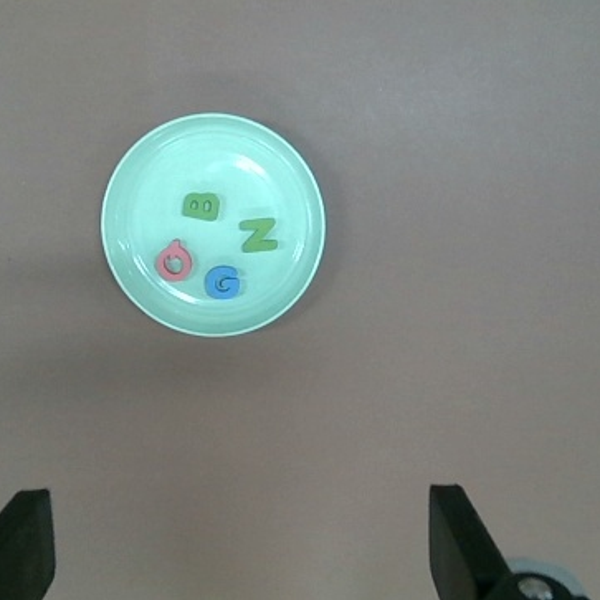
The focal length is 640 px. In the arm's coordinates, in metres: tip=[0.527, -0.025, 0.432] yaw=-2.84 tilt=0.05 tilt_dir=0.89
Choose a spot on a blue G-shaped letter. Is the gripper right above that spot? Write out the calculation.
Blue G-shaped letter: pixel (222, 280)
Where the gripper would land: (285, 263)
Offset right in the image ≈ -0.058 m
Offset up in the image ≈ -0.014 m
Image right, in the arm's axes = (cos(yaw), sin(yaw)) = (cos(-2.84), sin(-2.84)) = (-0.955, -0.297)
Image up, in the arm's axes = (-sin(yaw), cos(yaw)) = (0.297, -0.955)
Move = offset right × image right + offset up × image up = -0.058 × (-0.955, -0.297) + (-0.014) × (0.297, -0.955) = (0.051, 0.031) m
Target = tip + move = (0.527, -0.025) + (0.051, 0.031) = (0.578, 0.006) m
Distance to move = √(0.051² + 0.031²) = 0.060 m
Lined up (within 0.02 m)? 0.060 ≥ 0.02, so no
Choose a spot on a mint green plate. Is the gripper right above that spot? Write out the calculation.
Mint green plate: pixel (210, 225)
Where the gripper would land: (285, 263)
Offset right in the image ≈ -0.067 m
Offset up in the image ≈ 0.036 m
Image right, in the arm's axes = (cos(yaw), sin(yaw)) = (cos(-2.84), sin(-2.84)) = (-0.955, -0.297)
Image up, in the arm's axes = (-sin(yaw), cos(yaw)) = (0.297, -0.955)
Move = offset right × image right + offset up × image up = -0.067 × (-0.955, -0.297) + 0.036 × (0.297, -0.955) = (0.075, -0.014) m
Target = tip + move = (0.527, -0.025) + (0.075, -0.014) = (0.602, -0.039) m
Distance to move = √(0.075² + (-0.014)²) = 0.076 m
Lined up (within 0.02 m)? 0.076 ≥ 0.02, so no
